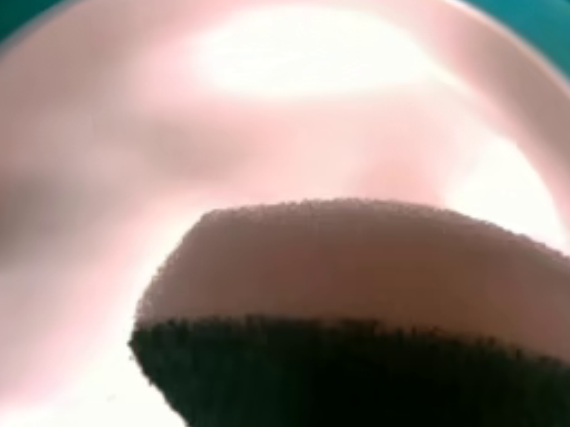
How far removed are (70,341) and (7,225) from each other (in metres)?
0.03

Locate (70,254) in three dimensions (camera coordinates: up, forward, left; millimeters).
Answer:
(-11, 194, 55)

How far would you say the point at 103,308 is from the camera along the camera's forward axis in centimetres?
19.3

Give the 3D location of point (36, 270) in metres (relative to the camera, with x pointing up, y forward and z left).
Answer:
(-0.015, 0.196, 0.064)

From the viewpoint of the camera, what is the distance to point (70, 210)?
194 millimetres

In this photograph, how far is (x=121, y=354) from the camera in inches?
7.58

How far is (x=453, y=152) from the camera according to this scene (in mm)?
177

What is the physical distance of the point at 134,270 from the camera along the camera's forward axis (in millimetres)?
192

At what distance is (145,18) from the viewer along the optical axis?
0.19 meters

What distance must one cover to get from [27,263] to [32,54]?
2.08 inches

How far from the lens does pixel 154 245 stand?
7.49 inches

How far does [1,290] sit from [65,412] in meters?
0.04

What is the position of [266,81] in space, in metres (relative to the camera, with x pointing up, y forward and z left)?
(0.033, 0.185, 0.004)

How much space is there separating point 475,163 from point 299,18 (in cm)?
5.6

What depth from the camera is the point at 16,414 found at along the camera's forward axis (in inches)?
7.77

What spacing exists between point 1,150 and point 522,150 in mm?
131

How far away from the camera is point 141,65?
18.9cm
